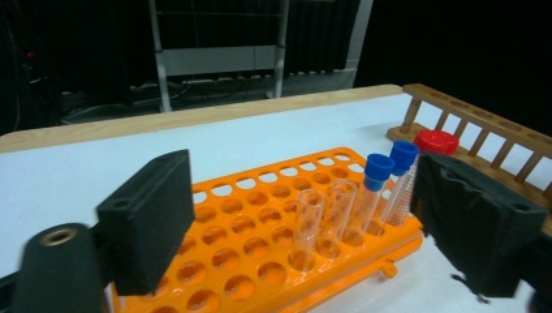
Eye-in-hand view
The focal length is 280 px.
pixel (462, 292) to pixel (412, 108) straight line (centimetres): 25.5
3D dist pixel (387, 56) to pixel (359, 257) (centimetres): 142.4
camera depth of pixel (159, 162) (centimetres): 8.7
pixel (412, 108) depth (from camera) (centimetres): 40.7
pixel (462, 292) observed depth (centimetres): 23.3
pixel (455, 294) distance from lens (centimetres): 23.2
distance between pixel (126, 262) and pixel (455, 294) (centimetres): 26.2
